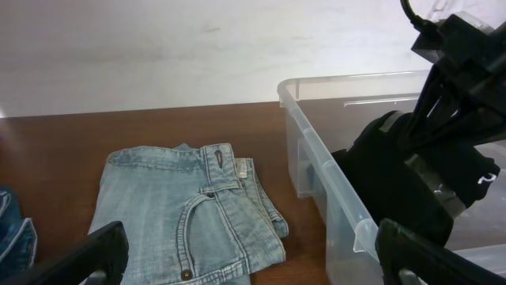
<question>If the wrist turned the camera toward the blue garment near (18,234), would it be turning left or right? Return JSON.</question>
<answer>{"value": "left"}</answer>
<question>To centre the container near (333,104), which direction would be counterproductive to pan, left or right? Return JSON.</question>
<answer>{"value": "left"}</answer>
